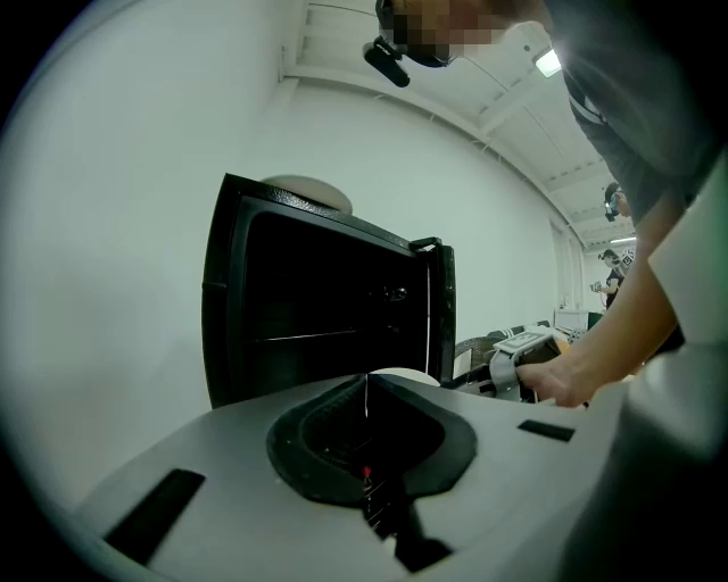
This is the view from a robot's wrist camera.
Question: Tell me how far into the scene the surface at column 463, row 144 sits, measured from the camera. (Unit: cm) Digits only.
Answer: 133.1

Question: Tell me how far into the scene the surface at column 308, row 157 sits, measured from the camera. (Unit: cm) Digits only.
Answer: 90.1

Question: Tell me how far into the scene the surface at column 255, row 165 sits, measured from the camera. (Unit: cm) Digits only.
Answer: 77.8

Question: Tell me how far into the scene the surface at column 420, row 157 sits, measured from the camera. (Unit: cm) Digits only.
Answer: 115.0

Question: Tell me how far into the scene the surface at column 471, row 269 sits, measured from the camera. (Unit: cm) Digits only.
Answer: 123.5

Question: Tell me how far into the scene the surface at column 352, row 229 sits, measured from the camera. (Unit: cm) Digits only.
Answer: 21.3

